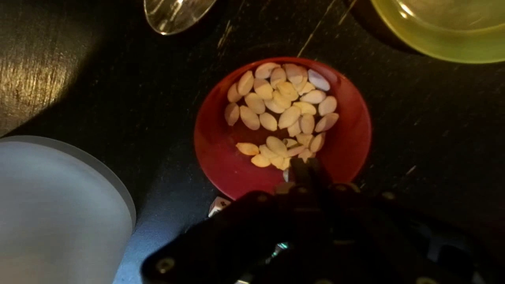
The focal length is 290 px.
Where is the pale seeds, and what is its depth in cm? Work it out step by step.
Location: (289, 116)
Endpoints: (278, 126), (299, 108)
Span in the image = √((299 − 278)² + (126 − 108)²) = 28 px
Real span ≈ 2.2 cm
Distance from the camera = focal length × real span ÷ span in the image = 290 × 2.2 ÷ 28 = 22.8 cm
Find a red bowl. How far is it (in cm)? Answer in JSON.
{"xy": [231, 169], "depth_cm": 23.3}
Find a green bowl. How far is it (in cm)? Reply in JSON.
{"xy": [442, 43], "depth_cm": 19.6}
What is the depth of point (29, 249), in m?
0.18
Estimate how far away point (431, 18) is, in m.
0.20
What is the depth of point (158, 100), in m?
0.23
